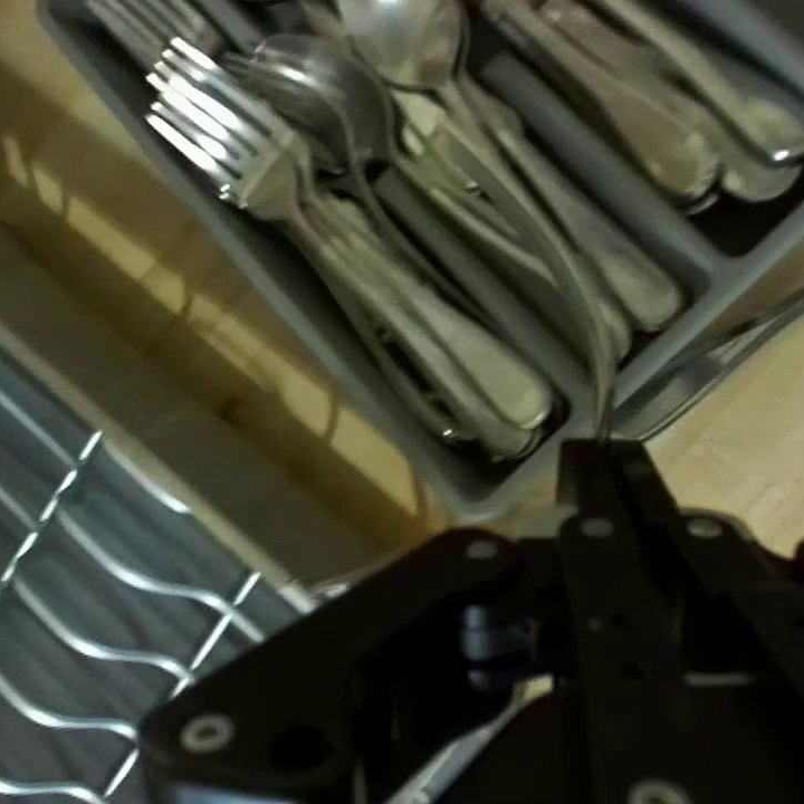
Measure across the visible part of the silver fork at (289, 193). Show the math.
Real size ≈ 21.5 cm
Opposite edges: (157, 67), (536, 427)
Apparent size = sqrt((536 - 157)^2 + (427 - 67)^2) = 523 px
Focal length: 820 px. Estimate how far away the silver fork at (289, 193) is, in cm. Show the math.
Distance = focal length * real size / apparent size = 820 * 21.5 / 523 = 33.7 cm
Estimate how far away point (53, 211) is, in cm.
40.2
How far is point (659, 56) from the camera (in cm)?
29.5
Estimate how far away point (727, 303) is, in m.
0.274
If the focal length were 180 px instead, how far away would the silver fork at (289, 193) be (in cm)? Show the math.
Distance = focal length * real size / apparent size = 180 * 21.5 / 523 = 7.4 cm
